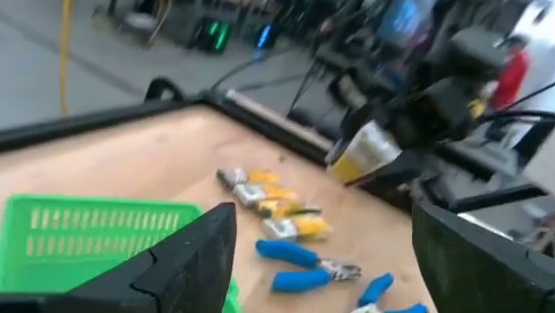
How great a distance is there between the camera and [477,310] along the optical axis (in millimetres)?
75

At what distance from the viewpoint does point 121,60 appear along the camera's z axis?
3.453m

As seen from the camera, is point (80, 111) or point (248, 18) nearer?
point (80, 111)

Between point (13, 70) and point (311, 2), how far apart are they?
141.41 inches

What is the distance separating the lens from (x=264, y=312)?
352mm

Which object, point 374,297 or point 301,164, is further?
point 301,164

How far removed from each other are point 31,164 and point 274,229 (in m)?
0.279

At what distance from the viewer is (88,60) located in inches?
122.83

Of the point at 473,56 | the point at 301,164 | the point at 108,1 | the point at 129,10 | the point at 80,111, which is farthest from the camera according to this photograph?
the point at 108,1

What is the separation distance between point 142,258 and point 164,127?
0.568 meters

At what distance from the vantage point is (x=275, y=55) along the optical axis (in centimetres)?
542.0

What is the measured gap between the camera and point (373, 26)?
123.5 centimetres

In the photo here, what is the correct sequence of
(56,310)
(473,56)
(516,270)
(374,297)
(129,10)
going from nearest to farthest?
(56,310)
(516,270)
(473,56)
(374,297)
(129,10)

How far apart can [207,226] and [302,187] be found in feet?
1.758

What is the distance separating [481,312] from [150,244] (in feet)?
1.054

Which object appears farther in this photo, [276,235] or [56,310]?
[276,235]

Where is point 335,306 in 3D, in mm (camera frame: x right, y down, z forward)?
(62, 159, 395)

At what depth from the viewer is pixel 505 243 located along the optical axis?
76 millimetres

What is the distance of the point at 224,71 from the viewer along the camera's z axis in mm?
4512

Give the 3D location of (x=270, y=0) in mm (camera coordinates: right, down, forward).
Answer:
(-88, -2069, 4876)

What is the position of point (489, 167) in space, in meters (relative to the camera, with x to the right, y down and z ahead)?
(0.647, 0.035, 1.110)

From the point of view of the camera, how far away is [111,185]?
431mm

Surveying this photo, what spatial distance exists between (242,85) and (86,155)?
364.0cm
